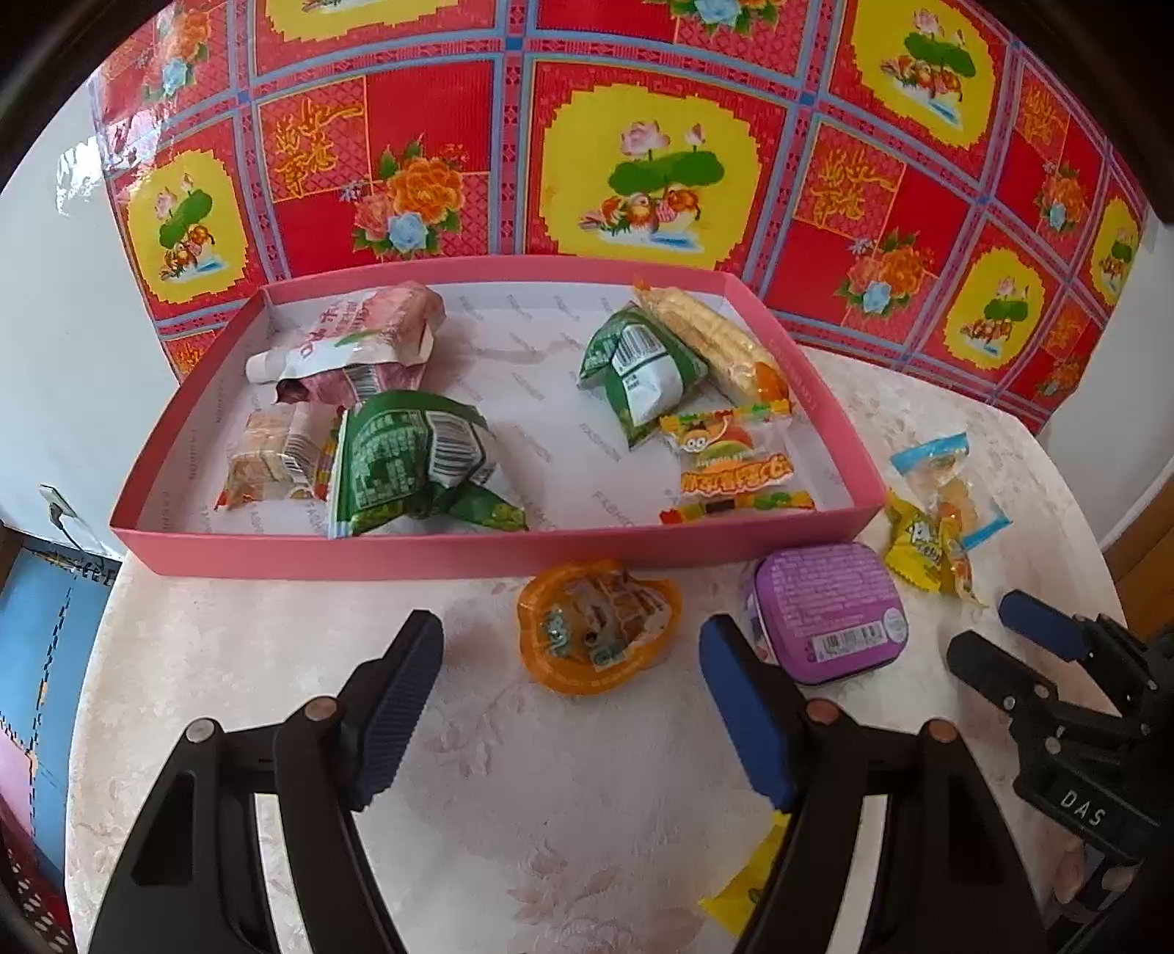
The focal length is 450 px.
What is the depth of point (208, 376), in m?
0.157
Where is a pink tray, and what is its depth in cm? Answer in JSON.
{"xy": [731, 538], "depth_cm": 12.8}
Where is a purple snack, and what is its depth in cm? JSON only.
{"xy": [825, 607], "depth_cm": 12.1}
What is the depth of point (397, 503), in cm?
11.3
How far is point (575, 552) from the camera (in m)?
0.124
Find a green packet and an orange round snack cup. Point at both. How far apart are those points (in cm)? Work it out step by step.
Green packet: at (417, 455), depth ≈ 11.6 cm
Orange round snack cup: at (593, 624), depth ≈ 11.5 cm
Offset in the image plane ≈ 6.5 cm
Depth offset = 11.6 - 11.5 = 0.1 cm
Straight-line distance = √(offset in the image plane² + depth offset²) = √(6.5² + 0.1²) = 6.5 cm
